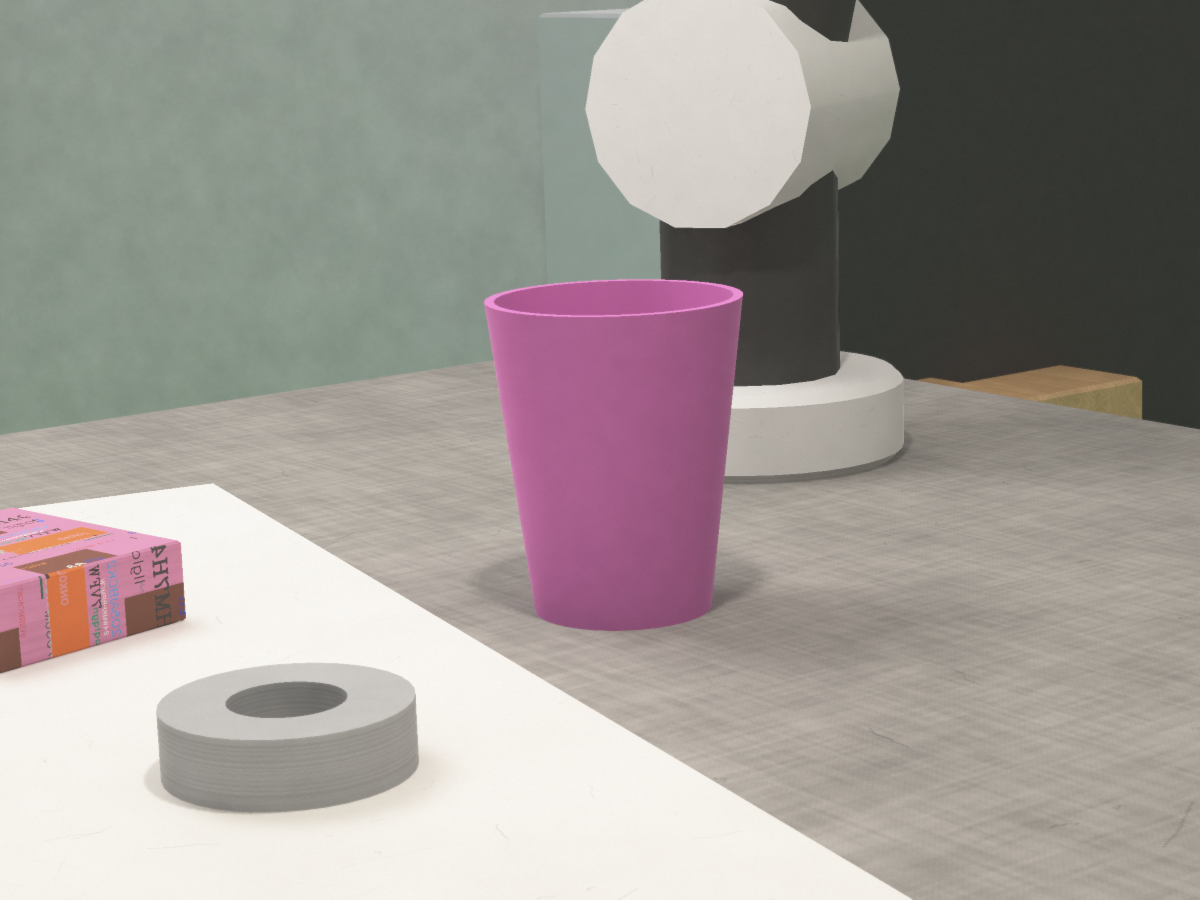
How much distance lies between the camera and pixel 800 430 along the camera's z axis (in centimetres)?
97.7

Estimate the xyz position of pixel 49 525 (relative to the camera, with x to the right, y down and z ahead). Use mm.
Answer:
(-183, 25, 830)

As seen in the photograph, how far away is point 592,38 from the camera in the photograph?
8.391 feet

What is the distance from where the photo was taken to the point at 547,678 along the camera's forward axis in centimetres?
73.3

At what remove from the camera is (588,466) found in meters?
0.765

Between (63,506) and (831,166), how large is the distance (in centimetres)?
33.2

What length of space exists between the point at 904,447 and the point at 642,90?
19.0 centimetres

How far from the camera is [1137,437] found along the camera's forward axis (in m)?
1.047

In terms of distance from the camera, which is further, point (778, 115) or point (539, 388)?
point (778, 115)

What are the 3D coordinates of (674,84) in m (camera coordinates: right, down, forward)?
(0.029, -0.142, 0.968)

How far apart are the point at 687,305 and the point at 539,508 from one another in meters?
0.089

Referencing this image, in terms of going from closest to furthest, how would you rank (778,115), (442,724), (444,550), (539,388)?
(442,724), (539,388), (444,550), (778,115)

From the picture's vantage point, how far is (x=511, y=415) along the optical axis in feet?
2.560

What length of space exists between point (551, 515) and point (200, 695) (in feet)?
0.504

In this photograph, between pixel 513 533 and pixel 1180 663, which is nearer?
pixel 1180 663

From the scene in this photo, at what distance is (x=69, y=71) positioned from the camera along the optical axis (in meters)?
3.283

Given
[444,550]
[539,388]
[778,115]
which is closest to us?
[539,388]

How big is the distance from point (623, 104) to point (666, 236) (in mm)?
61

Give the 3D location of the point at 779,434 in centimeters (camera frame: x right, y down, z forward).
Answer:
(7.0, -0.6, 97.6)

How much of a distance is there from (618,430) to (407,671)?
3.82 inches

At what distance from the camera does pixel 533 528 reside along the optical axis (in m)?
0.786

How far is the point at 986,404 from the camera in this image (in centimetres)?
113.0

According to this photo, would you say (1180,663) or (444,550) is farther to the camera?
(444,550)
